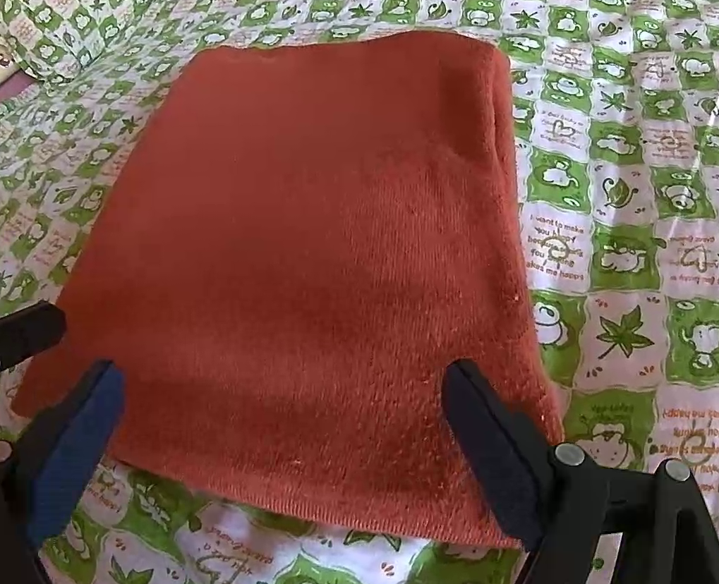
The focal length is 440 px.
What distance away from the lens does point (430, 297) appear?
164mm

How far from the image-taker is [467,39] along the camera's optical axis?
0.228m

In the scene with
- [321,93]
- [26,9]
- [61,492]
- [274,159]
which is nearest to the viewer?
[61,492]

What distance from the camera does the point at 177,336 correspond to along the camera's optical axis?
172 mm

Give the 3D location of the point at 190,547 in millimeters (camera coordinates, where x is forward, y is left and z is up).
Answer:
(138, 60, -102)

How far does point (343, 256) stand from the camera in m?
0.177

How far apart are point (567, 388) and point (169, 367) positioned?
16.9 centimetres

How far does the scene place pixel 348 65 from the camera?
0.256 m

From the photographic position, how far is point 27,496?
2.14 inches

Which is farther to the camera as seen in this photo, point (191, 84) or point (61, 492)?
point (191, 84)

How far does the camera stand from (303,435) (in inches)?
5.78

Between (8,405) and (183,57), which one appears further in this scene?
(183,57)

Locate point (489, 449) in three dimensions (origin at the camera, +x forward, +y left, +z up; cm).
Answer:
(9.2, -3.0, -3.6)

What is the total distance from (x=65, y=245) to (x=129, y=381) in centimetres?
17.3

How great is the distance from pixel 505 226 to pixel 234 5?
0.464 m

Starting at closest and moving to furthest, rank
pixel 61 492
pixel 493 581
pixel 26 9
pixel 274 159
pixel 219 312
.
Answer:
1. pixel 61 492
2. pixel 493 581
3. pixel 219 312
4. pixel 274 159
5. pixel 26 9

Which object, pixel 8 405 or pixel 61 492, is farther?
pixel 8 405

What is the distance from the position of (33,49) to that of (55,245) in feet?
1.368

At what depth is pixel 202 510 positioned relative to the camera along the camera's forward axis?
15.4cm

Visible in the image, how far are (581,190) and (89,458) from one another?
0.845 feet

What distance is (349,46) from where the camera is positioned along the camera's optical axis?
0.272 meters

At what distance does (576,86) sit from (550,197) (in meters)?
0.124

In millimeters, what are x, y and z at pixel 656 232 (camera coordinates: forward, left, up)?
(192, -162, 26)
